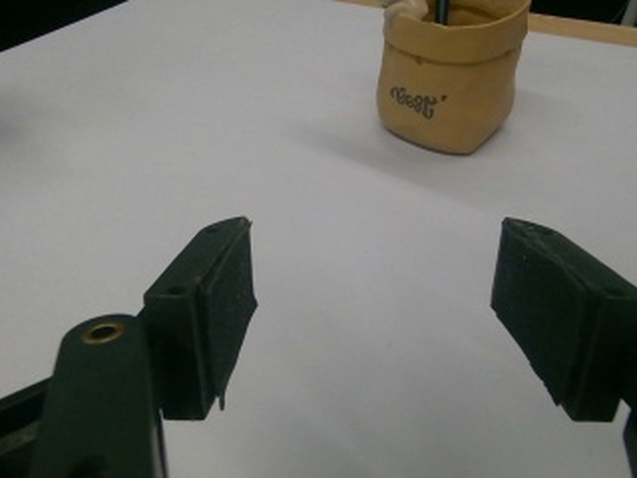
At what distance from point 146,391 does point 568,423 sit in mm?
151

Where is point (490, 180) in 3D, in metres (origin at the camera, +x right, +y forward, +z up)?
(0.098, 0.242, 0.033)

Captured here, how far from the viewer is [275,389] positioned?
0.174 metres

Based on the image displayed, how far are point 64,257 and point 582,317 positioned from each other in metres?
0.255

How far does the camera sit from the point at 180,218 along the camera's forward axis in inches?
10.09

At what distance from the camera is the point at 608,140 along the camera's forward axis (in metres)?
0.253

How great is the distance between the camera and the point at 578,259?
0.080 metres

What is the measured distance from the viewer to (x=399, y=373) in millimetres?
171

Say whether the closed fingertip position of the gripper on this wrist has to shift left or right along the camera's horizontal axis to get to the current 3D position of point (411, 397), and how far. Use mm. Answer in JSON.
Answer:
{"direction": "right", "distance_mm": 21}

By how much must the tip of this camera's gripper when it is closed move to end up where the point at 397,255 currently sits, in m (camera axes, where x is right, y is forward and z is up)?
(0.025, 0.102, 0.000)

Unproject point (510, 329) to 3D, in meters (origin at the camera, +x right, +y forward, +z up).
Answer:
(0.044, 0.097, -0.021)

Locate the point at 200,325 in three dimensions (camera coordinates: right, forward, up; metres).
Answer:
(-0.020, 0.075, -0.015)

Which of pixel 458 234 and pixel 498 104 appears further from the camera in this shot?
pixel 498 104

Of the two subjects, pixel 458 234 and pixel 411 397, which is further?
pixel 458 234

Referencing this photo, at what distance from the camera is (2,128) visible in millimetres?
365

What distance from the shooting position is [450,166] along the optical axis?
25.5cm

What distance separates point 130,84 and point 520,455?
40.5 centimetres

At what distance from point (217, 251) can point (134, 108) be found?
0.323 meters

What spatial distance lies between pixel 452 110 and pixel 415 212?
0.061m

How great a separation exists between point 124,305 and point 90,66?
0.324 meters

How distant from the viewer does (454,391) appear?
0.534ft

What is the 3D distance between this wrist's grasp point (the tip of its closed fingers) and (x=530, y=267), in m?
0.038

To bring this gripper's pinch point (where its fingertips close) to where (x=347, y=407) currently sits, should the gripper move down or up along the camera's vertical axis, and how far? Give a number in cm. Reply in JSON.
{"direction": "down", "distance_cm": 5.6}

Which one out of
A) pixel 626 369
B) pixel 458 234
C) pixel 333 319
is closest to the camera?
pixel 626 369

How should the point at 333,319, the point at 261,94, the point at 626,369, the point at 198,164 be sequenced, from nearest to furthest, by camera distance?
the point at 626,369, the point at 333,319, the point at 198,164, the point at 261,94

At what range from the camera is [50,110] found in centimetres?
37.8

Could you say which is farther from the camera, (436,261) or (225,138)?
(225,138)
